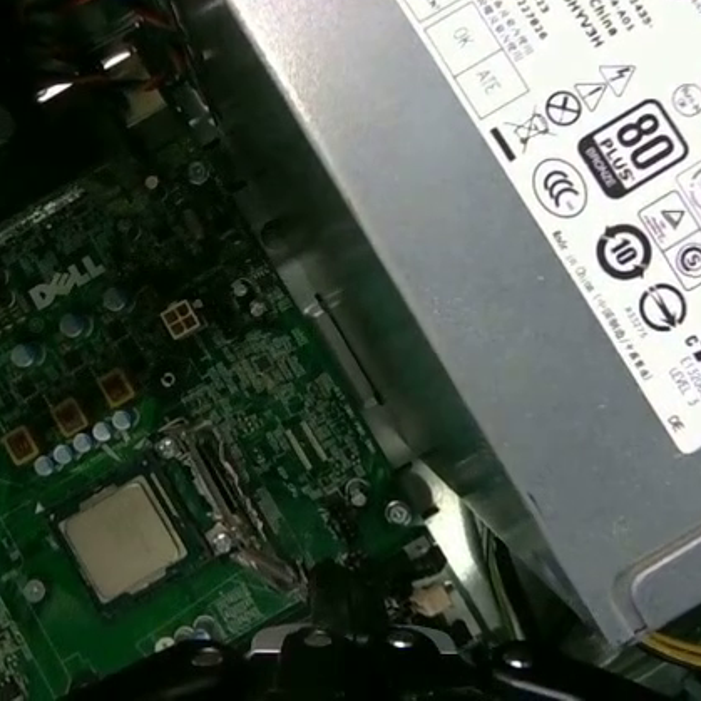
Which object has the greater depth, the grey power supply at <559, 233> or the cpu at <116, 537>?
The cpu.
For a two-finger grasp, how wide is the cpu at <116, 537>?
Roughly 0.033 meters.
